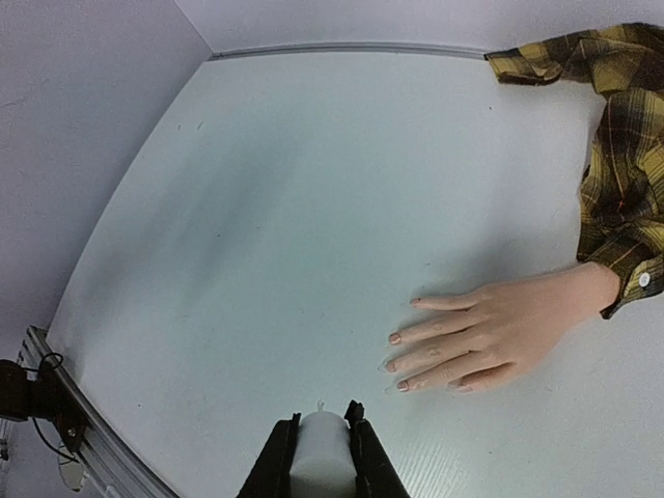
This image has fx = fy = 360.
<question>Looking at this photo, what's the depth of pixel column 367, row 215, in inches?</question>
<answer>15.9</answer>
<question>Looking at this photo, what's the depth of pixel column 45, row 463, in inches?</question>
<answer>17.0</answer>
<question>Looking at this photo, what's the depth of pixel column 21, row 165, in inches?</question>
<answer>18.4</answer>
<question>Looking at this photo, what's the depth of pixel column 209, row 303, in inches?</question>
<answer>17.1</answer>
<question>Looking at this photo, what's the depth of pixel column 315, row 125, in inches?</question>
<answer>19.4</answer>
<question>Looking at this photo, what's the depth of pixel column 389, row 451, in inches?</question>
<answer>11.6</answer>
